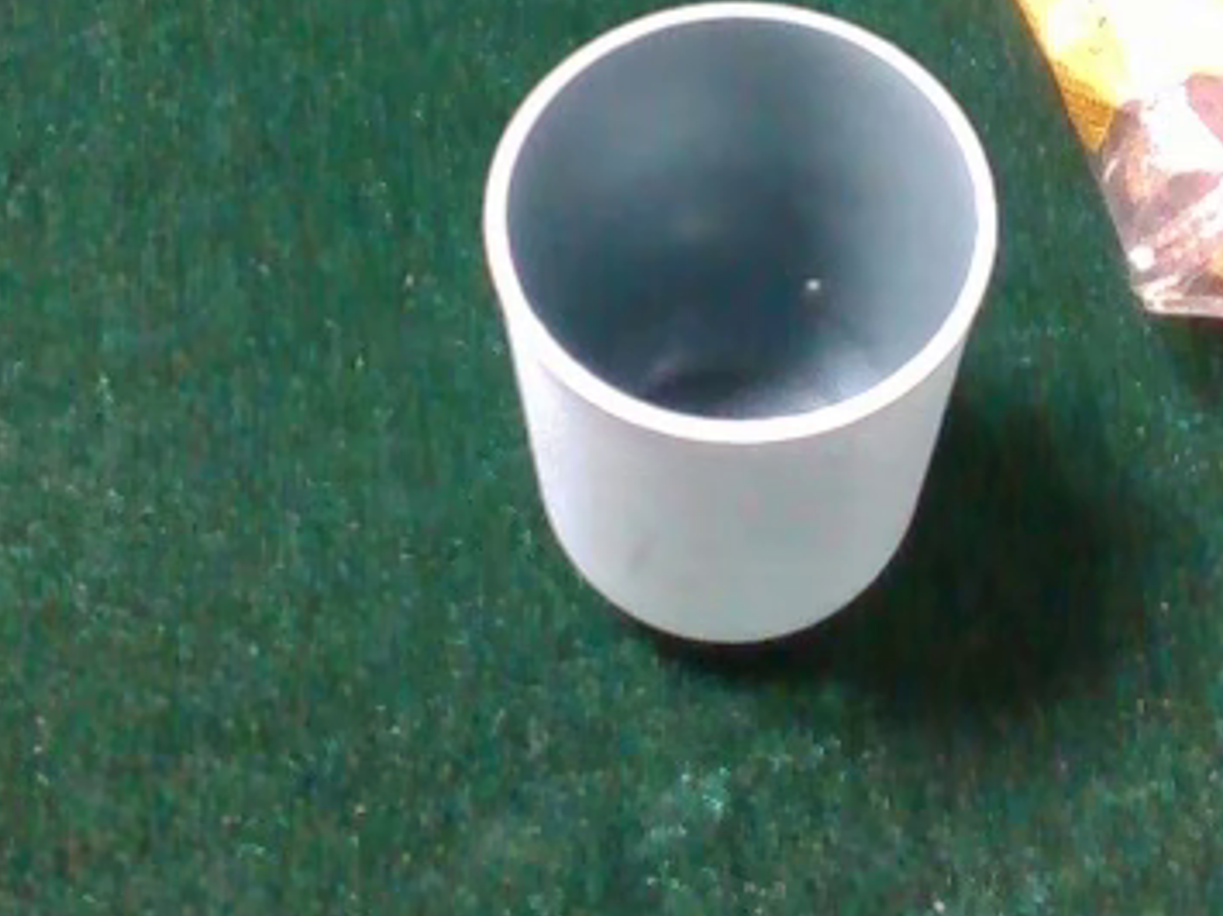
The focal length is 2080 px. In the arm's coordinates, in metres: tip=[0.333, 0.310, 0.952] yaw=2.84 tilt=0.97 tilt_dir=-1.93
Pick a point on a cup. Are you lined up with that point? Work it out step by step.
Cup: pixel (742, 208)
Where the gripper would land if lowered vertically: below the picture
Gap right in the picture ≈ 0.011 m
Gap up in the picture ≈ 0.141 m
Picture right, in the arm's axes = (cos(yaw), sin(yaw)) = (cos(2.84), sin(2.84)) = (-0.955, 0.297)
Picture up, in the arm's axes = (-sin(yaw), cos(yaw)) = (-0.297, -0.955)
Move = gap right × picture right + gap up × picture up = 0.011 × (-0.955, 0.297) + 0.141 × (-0.297, -0.955) = (-0.052, -0.131) m
Goal = tip + move = (0.333, 0.310) + (-0.052, -0.131) = (0.281, 0.179) m
Distance to move = √((-0.052)² + (-0.131)²) = 0.141 m
Lined up (within 0.02 m)? 0.141 ≥ 0.02, so no
